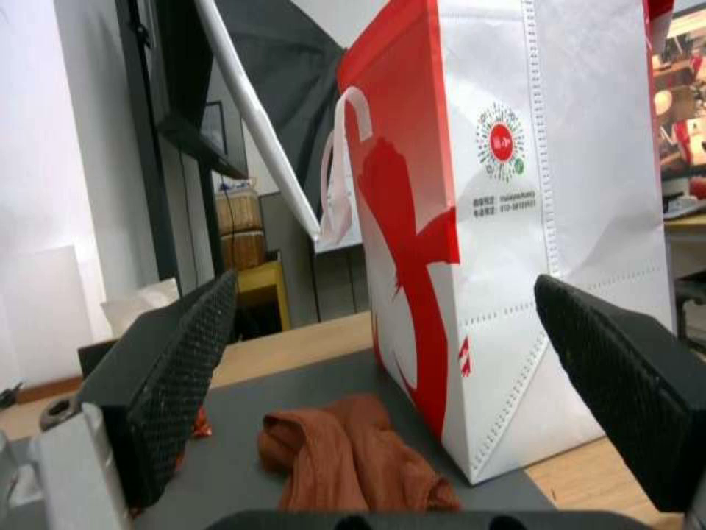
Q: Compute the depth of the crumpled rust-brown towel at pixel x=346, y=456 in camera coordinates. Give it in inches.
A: 11.4 in.
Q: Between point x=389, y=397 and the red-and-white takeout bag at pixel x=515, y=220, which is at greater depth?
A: Point x=389, y=397.
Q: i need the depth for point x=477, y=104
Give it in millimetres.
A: 257 mm.
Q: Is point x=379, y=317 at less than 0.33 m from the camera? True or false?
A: False.
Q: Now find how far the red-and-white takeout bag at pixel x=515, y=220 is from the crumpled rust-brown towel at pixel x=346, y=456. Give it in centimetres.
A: 19.1 cm.
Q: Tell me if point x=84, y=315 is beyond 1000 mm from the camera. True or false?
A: False.
